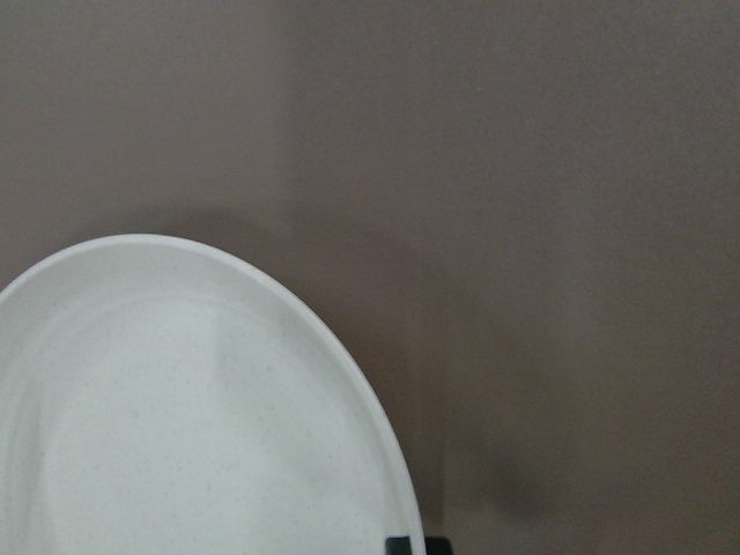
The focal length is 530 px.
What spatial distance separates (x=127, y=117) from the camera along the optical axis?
19.7cm

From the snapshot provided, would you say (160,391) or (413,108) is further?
(160,391)

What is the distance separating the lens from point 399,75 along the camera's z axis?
0.527 ft

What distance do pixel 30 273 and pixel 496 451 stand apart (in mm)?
164

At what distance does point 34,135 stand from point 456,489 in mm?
208

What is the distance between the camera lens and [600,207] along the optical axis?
0.474 feet

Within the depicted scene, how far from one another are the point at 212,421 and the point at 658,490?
0.139 metres

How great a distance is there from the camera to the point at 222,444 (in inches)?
7.26

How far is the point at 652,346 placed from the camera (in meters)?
0.142

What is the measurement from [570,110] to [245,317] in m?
0.116

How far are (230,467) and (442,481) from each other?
7.3cm

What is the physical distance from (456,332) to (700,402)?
0.066 m

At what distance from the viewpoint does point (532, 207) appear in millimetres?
150

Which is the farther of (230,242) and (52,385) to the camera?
(52,385)

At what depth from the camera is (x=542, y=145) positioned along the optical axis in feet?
0.487

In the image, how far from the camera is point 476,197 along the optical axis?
15.5cm

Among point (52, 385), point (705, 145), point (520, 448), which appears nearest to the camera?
point (705, 145)

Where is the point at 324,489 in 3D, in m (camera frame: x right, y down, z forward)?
(-0.015, 0.068, 0.171)

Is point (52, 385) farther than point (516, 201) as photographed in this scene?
Yes

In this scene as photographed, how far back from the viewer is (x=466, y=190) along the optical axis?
0.512ft

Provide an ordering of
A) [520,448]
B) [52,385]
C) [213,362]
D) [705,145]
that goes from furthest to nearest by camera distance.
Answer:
[52,385] > [213,362] > [520,448] > [705,145]

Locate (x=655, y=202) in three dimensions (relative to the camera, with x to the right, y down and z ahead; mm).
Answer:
(74, -19, 140)

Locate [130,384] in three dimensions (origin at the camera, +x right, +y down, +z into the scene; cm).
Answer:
(-8.9, 4.0, 19.7)
